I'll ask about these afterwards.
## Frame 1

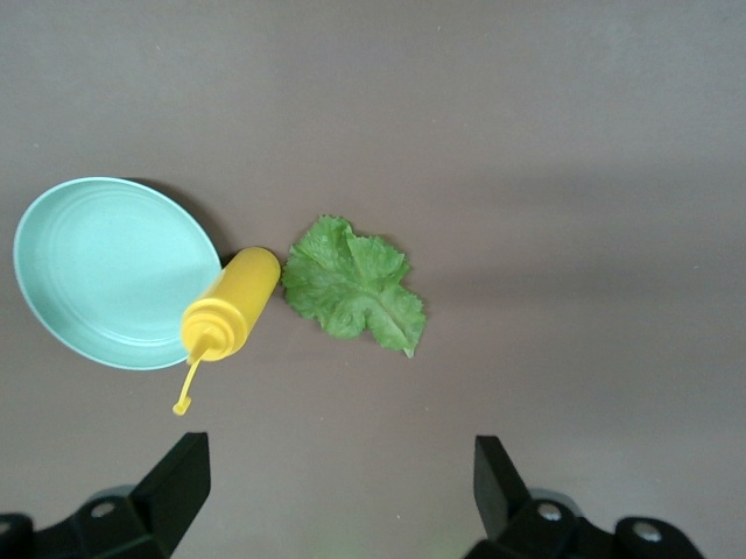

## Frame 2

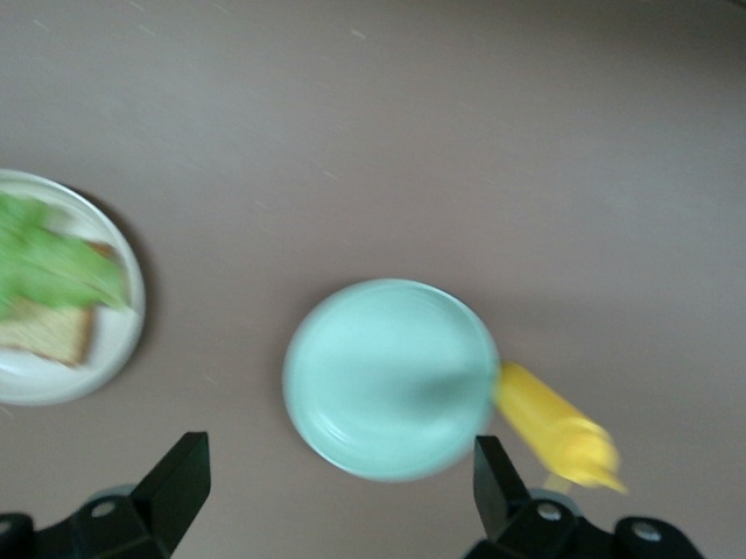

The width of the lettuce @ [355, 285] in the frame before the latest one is 4.2 inches.
